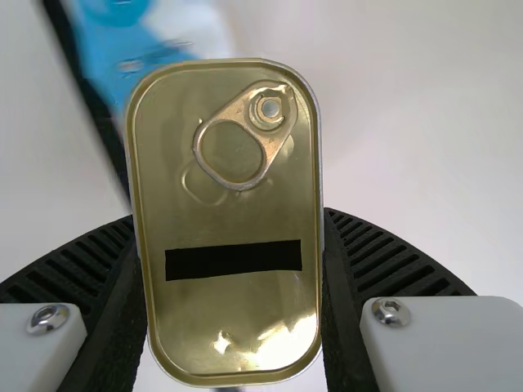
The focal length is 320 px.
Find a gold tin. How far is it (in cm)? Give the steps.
Location: (224, 131)
Opposite edges: (135, 226), (322, 219)
Size in pixels = √((322 - 135)² + (226 - 219)²) = 187 px
Physical size ≈ 5.4 cm
Depth = focal length × physical size / size in pixels = 320 × 5.4 / 187 = 9.2 cm
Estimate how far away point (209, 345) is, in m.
0.096
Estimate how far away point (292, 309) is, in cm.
9.6
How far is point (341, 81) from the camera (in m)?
0.213
